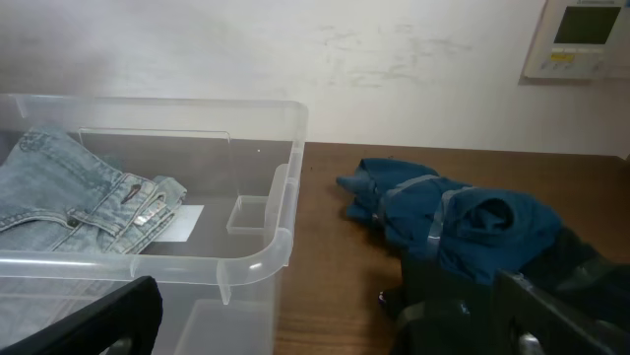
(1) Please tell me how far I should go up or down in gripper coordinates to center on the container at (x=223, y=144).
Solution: down by 0.060 metres
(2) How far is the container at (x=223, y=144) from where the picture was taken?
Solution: approx. 0.405 metres
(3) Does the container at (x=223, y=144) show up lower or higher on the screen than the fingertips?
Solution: higher
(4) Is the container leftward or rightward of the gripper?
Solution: left
